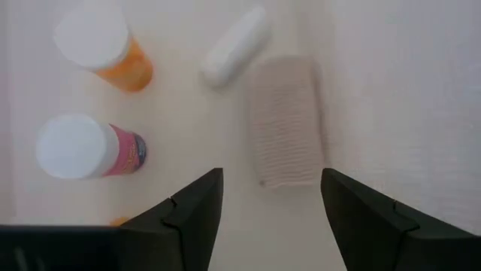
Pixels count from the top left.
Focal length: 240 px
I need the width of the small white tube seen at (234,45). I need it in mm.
31 mm
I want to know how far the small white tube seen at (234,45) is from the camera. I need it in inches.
8.4 in
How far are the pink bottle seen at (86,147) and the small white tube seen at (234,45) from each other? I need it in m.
0.141 m
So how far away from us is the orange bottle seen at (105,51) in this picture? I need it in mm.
159 mm
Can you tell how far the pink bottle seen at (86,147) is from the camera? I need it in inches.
5.7 in
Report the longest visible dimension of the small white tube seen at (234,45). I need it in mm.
80 mm
